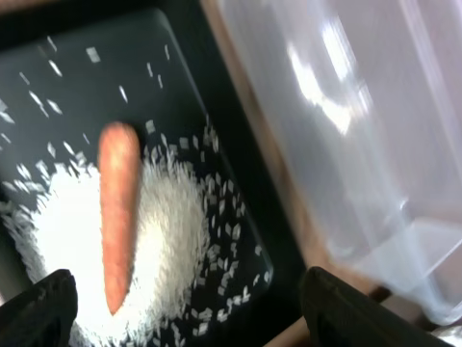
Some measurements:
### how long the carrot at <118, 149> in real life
12.8cm

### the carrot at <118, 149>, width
2.2cm

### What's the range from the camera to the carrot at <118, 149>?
20.3cm

